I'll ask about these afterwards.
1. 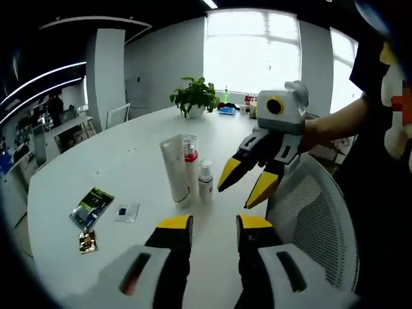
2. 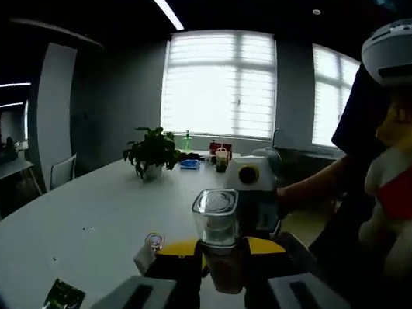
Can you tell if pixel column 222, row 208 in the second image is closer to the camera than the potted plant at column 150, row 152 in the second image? Yes.
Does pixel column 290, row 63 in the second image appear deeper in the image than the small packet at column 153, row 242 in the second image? Yes.
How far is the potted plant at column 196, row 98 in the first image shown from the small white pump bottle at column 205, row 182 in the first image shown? The potted plant at column 196, row 98 in the first image shown and the small white pump bottle at column 205, row 182 in the first image shown are 781 millimeters apart.
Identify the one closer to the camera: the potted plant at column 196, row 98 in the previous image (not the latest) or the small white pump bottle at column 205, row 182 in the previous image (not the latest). Comparing the potted plant at column 196, row 98 in the previous image (not the latest) with the small white pump bottle at column 205, row 182 in the previous image (not the latest), the nearer to the camera is the small white pump bottle.
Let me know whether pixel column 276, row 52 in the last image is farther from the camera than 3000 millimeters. No.
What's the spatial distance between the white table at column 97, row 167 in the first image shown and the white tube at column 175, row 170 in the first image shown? Between the white table at column 97, row 167 in the first image shown and the white tube at column 175, row 170 in the first image shown, the distance is 460 millimeters.
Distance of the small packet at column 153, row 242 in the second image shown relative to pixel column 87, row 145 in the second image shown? The direct distance between pixel column 87, row 145 in the second image shown and the small packet at column 153, row 242 in the second image shown works out to 3502 millimeters.
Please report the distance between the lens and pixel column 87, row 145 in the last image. In camera coordinates, pixel column 87, row 145 in the last image has a depth of 2795 millimeters.
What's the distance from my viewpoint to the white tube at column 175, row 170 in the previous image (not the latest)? From where the picture was taken, the white tube at column 175, row 170 in the previous image (not the latest) is about 262 millimeters away.
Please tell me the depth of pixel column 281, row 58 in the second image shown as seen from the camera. The camera is separated from pixel column 281, row 58 in the second image shown by 2052 millimeters.
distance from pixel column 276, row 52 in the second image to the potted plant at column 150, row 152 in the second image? The estimated distance from the potted plant at column 150, row 152 in the second image to pixel column 276, row 52 in the second image is 2403 millimeters.
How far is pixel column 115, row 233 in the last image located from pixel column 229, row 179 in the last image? From pixel column 115, row 233 in the last image to pixel column 229, row 179 in the last image it is 519 millimeters.
